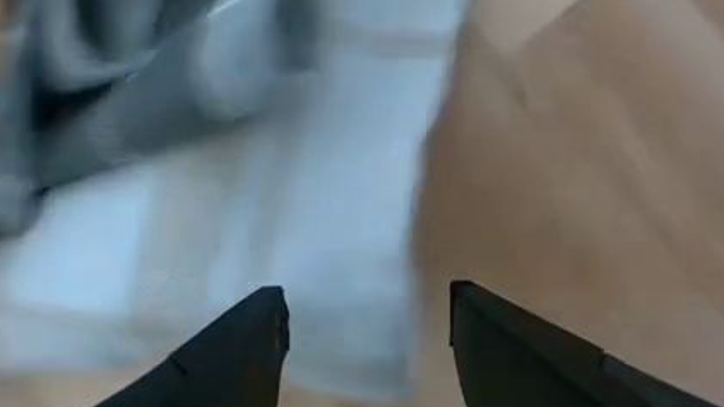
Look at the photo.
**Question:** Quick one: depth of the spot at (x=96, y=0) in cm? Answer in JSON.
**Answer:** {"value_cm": 13.2}

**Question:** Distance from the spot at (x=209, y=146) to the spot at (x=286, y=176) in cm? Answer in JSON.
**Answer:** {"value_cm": 2.1}

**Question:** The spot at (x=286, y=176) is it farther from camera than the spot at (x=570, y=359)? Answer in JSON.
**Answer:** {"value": true}

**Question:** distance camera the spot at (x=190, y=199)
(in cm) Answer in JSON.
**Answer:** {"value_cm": 12.5}

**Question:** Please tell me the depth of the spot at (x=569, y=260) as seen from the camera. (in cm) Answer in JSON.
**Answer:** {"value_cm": 14.7}

